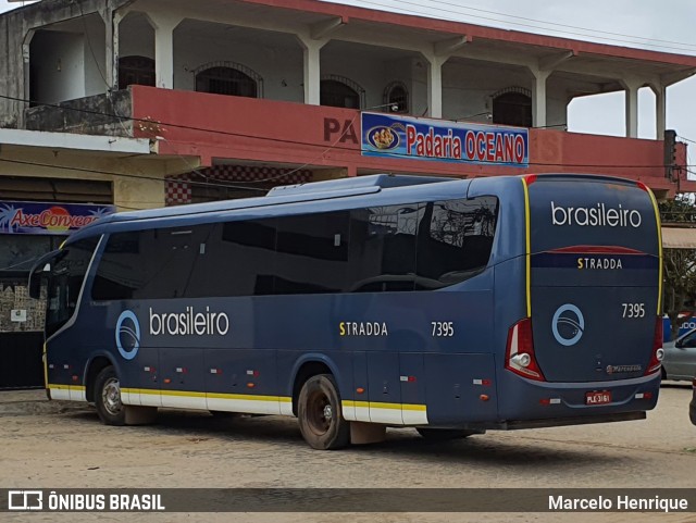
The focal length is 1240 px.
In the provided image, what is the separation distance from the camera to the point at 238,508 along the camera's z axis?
1090 centimetres

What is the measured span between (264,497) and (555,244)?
4.39 m

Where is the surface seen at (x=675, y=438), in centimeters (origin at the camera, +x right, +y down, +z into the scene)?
(439, 237, 1656)

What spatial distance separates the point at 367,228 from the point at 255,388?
2.92 metres

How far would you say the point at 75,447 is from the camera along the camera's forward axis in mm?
16109

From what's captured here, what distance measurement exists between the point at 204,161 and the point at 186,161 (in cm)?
48

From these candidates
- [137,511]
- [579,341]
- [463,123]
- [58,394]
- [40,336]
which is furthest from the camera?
[463,123]

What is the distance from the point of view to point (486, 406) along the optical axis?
44.1 feet

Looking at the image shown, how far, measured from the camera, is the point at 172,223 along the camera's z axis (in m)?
18.2

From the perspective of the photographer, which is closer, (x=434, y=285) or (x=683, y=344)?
(x=434, y=285)

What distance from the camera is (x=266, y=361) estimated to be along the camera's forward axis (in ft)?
53.7

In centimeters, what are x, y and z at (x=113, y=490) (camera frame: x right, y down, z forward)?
(-225, 221, 1191)

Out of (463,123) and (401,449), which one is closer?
(401,449)

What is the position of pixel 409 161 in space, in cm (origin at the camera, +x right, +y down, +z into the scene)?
(143, -233, 2888)

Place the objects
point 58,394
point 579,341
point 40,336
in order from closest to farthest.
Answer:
point 579,341 < point 58,394 < point 40,336

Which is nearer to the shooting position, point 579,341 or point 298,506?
point 298,506

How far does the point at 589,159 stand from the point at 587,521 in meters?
23.2

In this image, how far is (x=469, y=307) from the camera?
44.9 feet

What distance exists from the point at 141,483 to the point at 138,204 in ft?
47.0

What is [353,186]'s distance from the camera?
614 inches

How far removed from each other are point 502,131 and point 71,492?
20.8 metres

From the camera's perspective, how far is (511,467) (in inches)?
544

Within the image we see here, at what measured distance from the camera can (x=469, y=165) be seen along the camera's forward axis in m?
30.1
